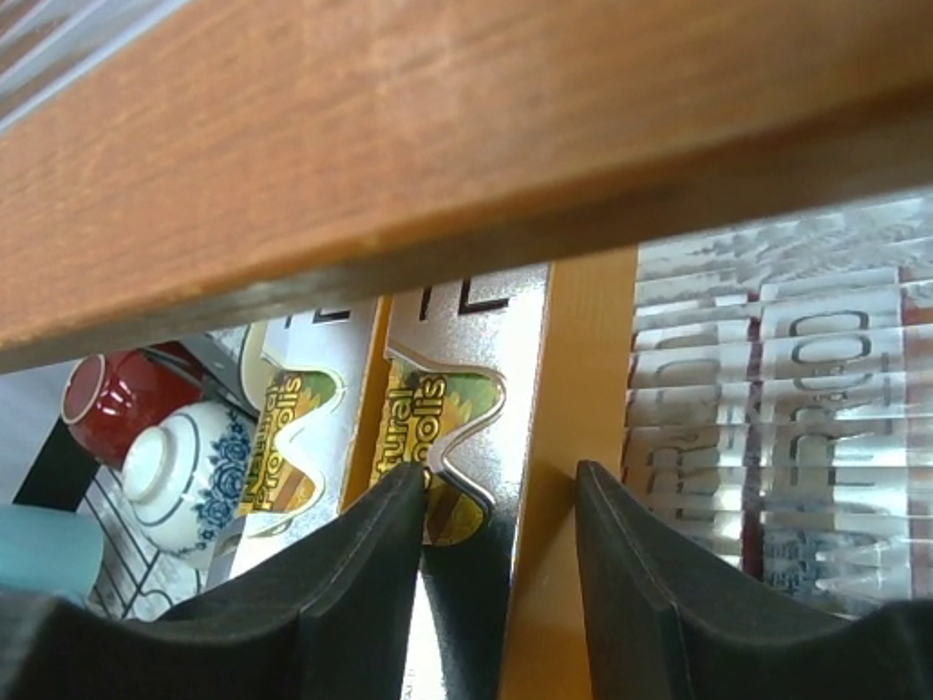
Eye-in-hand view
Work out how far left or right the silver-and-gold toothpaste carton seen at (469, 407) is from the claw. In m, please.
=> 0.006 metres left
